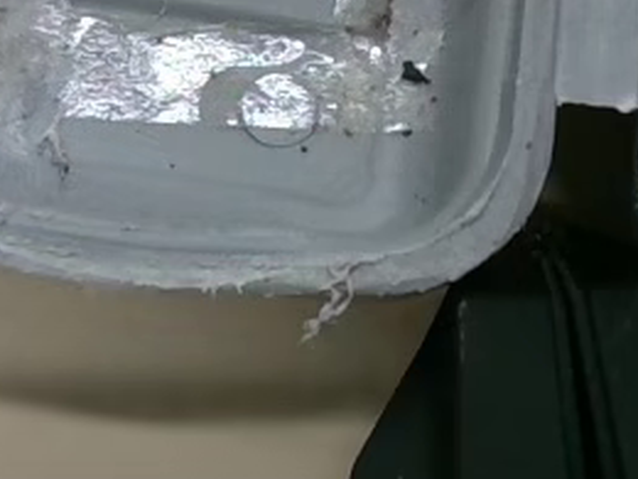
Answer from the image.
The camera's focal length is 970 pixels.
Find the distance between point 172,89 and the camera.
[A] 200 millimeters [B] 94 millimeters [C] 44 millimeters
[B] 94 millimeters
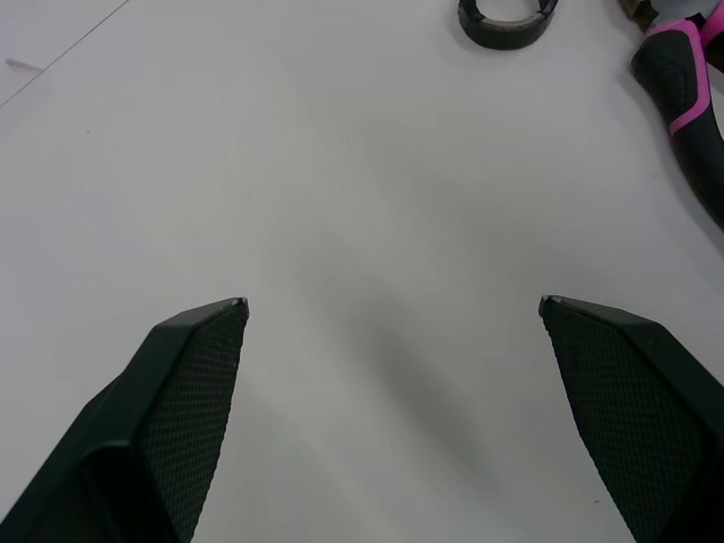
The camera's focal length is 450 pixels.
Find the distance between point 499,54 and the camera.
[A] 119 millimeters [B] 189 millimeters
[B] 189 millimeters
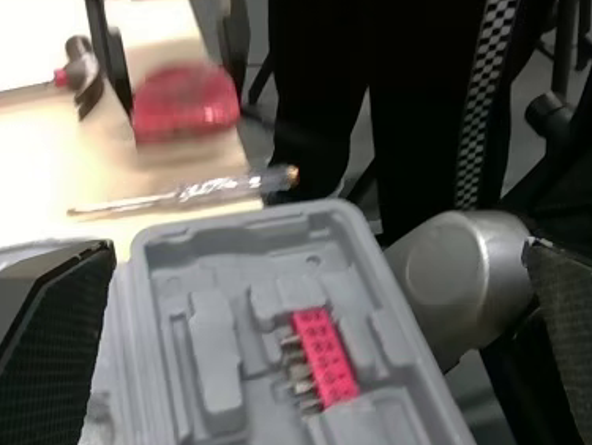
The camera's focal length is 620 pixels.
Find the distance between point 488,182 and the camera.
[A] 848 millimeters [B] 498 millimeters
[A] 848 millimeters
